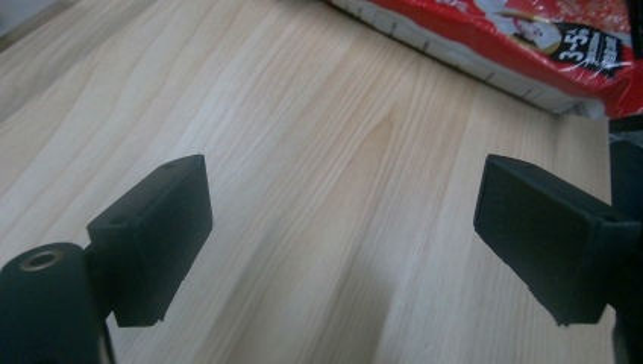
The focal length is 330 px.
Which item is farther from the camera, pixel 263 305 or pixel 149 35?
pixel 149 35

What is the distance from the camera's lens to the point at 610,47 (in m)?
0.169

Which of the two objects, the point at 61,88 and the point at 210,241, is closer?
the point at 210,241

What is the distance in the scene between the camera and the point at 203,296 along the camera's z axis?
4.56 inches

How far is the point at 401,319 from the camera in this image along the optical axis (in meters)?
0.123

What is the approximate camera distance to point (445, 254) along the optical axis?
0.457 ft

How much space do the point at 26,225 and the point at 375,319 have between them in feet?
0.430

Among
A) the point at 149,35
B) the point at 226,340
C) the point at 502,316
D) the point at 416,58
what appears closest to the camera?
the point at 226,340

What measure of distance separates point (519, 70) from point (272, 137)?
0.139 m

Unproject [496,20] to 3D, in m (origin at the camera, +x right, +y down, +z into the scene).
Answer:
(0.096, -0.088, 0.177)

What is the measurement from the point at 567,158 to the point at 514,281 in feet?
0.282

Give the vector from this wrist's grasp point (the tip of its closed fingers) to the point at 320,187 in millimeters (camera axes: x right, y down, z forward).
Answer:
(-10, -4, 32)

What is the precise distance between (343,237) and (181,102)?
0.098m

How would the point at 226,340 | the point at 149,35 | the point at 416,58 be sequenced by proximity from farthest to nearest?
1. the point at 416,58
2. the point at 149,35
3. the point at 226,340

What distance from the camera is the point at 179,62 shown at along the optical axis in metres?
0.165

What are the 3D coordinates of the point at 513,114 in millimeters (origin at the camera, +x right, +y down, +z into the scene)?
(112, -39, 188)

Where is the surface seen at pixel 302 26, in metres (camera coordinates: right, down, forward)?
(-0.010, -0.092, 0.194)

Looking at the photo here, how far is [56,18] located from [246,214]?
145 millimetres

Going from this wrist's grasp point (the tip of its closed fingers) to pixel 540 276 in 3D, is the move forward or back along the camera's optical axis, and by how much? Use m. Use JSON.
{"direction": "back", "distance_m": 0.038}

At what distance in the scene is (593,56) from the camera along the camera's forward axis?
16.7cm

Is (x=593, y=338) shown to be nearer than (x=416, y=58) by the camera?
Yes

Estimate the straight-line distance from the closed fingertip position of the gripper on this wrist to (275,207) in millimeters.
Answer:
38

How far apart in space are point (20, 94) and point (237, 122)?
9.3 centimetres

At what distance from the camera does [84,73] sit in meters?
0.152

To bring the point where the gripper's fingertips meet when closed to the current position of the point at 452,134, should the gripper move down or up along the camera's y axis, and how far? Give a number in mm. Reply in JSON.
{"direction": "up", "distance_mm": 31}

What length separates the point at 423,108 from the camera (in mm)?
178

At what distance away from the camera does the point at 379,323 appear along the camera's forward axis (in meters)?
0.121
